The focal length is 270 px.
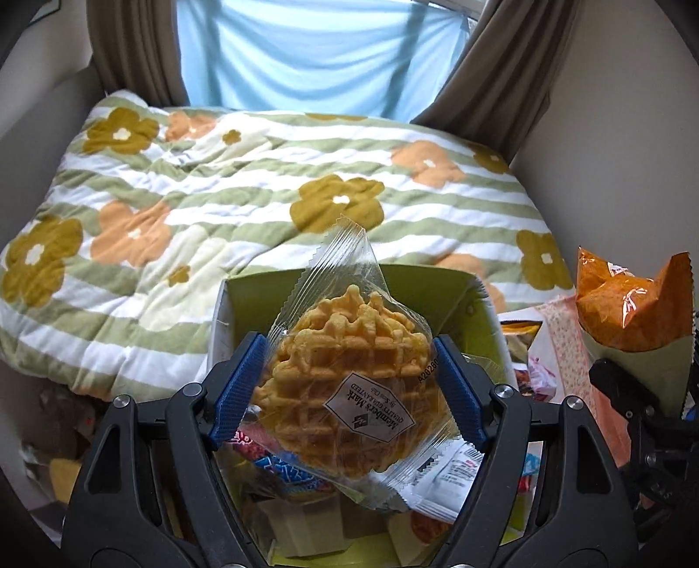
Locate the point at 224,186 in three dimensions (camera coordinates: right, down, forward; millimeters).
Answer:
(-358, -231, 691)

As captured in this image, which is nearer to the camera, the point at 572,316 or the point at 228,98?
the point at 572,316

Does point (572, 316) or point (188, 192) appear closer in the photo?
point (572, 316)

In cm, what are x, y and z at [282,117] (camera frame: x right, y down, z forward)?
(-24.9, -55.8, 87.4)

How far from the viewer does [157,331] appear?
42.6 cm

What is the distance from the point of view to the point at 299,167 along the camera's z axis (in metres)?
0.791

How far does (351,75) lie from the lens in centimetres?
106.0

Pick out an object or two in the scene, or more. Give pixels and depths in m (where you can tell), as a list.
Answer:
- clear-wrapped waffle packet (349, 380)
- flowered striped quilt (218, 175): 0.715 m
- open green snack box (419, 289): 0.272 m
- chip bag (629, 310)

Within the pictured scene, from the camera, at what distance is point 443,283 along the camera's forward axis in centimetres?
27.0

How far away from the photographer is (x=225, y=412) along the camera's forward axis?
66 millimetres

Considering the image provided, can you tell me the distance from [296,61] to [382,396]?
4.434 ft

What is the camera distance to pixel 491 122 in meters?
1.097

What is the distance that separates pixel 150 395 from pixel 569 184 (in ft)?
5.058

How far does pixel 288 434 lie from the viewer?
90mm

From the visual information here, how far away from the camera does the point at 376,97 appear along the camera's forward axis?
3.853ft

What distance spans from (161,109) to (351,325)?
119.8 cm

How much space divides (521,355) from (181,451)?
0.351m

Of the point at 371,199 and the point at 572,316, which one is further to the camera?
the point at 371,199
